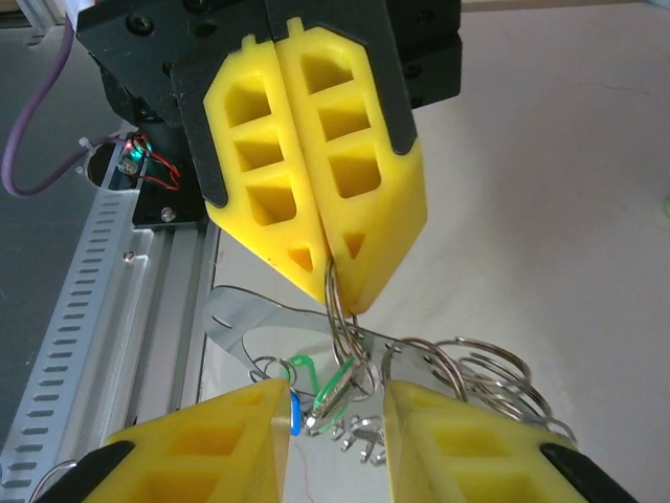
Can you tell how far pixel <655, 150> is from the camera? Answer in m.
About 0.42 m
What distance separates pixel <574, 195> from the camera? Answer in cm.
About 39 cm
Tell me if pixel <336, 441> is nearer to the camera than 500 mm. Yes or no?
Yes
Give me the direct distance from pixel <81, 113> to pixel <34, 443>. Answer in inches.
About 14 in
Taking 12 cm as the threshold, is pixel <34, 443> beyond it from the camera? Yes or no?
Yes
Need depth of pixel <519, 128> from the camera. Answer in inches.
About 17 in
